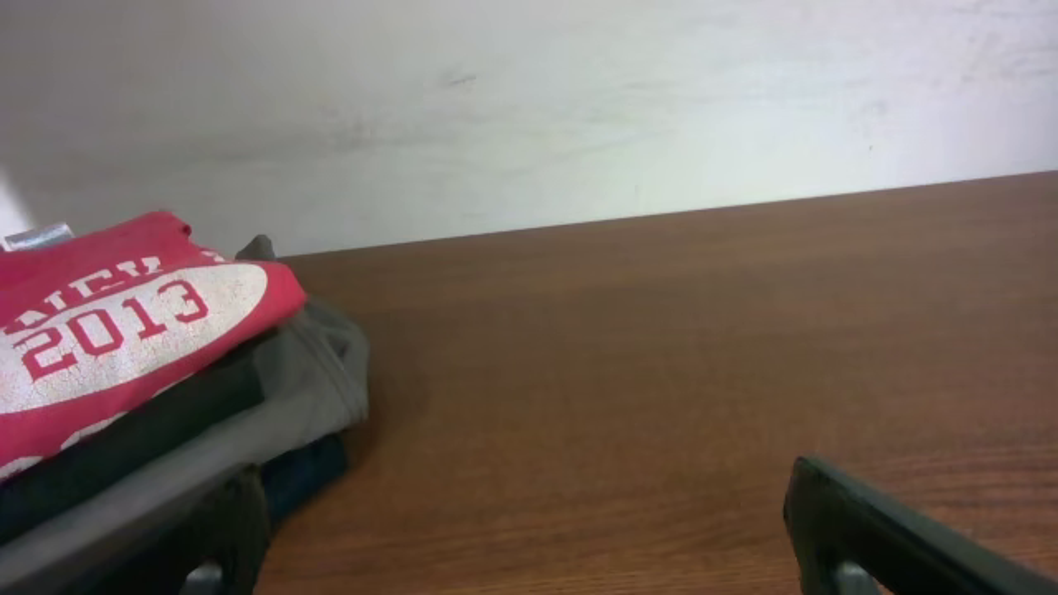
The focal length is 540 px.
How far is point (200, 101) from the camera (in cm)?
54.3
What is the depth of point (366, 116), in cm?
55.4
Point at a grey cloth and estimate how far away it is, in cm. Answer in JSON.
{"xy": [309, 362], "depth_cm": 32.6}
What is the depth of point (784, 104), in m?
0.568
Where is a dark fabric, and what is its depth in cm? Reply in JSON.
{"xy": [71, 476], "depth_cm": 24.6}
